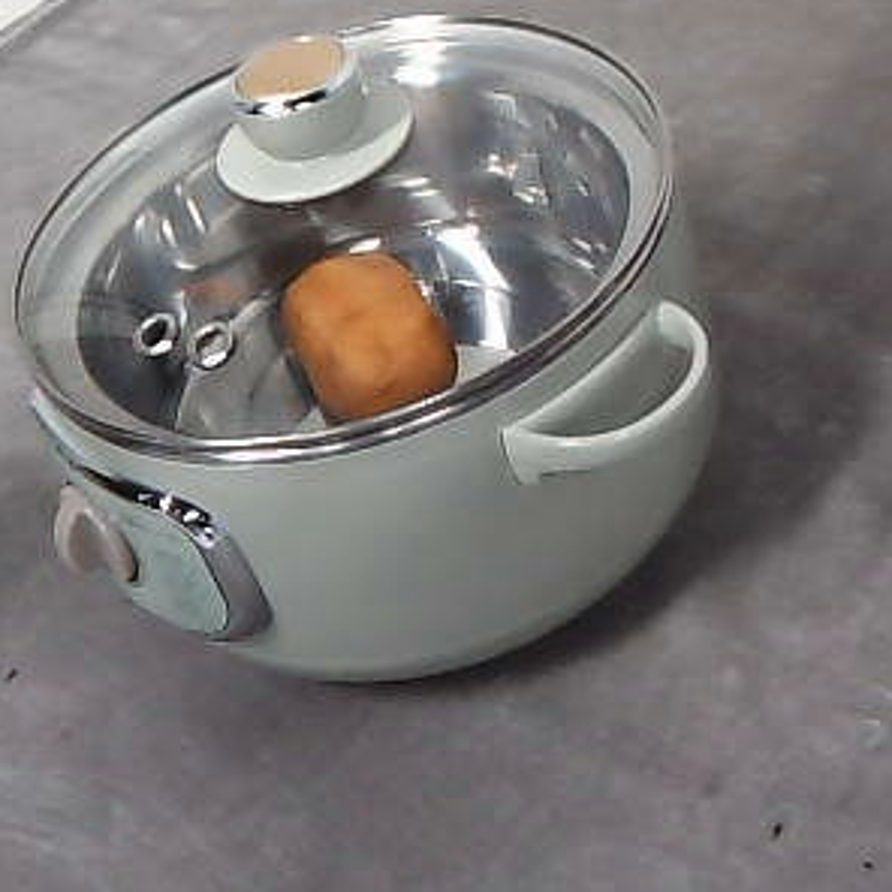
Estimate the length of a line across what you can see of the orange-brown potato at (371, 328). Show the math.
Real size ~ 5.5 cm
Edges: (298, 357), (428, 307)
Size in the image = sqrt((428 - 298)**2 + (357 - 307)**2) = 139 px
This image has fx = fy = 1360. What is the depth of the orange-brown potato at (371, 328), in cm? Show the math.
Depth = focal length * real size / size in the image = 1360 * 5.5 / 139 = 53.8 cm
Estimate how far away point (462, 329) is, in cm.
56.9
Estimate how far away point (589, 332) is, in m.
0.415
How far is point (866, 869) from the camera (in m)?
0.405
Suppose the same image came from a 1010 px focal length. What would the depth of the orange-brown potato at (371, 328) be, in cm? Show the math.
Depth = focal length * real size / size in the image = 1010 * 5.5 / 139 = 40.0 cm
